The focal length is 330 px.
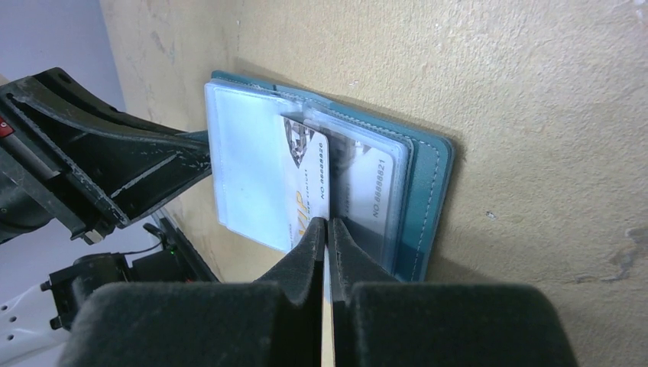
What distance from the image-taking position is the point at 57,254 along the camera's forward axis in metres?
0.634

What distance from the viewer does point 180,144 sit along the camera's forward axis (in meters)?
0.218

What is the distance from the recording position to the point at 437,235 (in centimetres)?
12.2

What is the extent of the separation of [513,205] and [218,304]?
3.60 inches

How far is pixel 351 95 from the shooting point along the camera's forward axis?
0.136 m

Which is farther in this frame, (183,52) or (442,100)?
(183,52)

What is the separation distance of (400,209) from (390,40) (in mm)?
59

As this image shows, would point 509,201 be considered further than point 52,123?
No

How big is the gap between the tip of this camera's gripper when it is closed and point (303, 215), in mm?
18

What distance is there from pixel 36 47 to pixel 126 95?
14.2 cm

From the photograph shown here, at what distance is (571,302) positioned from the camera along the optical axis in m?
0.092

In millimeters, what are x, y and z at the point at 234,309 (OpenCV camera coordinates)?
(-9, 12, 32)

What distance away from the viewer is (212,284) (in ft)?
0.112

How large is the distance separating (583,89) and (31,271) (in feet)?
2.763

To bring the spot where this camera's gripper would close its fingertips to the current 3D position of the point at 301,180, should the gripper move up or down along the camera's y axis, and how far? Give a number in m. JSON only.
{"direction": "up", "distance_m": 0.019}

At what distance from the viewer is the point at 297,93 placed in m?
0.161

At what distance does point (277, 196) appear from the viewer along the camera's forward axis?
18.5 centimetres

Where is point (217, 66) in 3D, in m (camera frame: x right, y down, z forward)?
(-0.079, -0.086, 0.232)

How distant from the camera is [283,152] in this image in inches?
6.38

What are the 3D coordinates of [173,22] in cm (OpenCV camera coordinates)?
(-13.3, -14.0, 27.7)

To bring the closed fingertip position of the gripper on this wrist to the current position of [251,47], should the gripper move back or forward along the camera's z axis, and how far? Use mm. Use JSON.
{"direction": "forward", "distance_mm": 39}

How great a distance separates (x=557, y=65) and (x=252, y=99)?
13.2 cm

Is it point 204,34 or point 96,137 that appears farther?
point 204,34

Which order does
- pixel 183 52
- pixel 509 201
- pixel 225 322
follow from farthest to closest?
1. pixel 183 52
2. pixel 509 201
3. pixel 225 322

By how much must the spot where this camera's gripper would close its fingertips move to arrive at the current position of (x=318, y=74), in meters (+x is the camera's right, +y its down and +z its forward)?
(-0.004, -0.067, 0.000)

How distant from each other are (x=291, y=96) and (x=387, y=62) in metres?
0.058

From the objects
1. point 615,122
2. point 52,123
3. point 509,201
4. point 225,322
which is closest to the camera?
point 225,322
